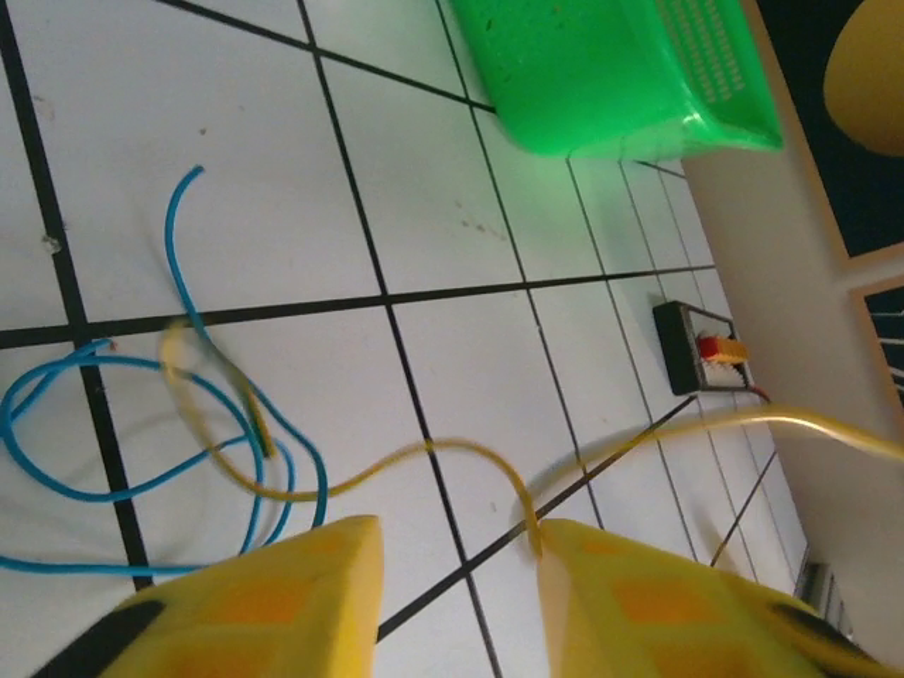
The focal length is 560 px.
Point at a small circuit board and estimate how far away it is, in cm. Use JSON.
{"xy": [704, 353], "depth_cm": 40.8}
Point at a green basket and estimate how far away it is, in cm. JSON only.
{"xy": [616, 78], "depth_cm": 24.6}
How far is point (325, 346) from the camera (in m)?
0.18
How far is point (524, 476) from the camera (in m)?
0.24
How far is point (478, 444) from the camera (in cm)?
22.0
